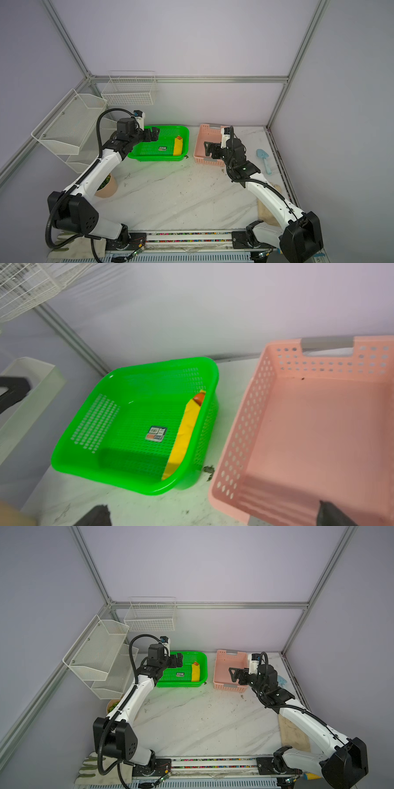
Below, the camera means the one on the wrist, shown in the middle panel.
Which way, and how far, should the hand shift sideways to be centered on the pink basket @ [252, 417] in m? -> 0.079 to the right
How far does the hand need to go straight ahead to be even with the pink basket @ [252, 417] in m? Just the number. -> 0.260
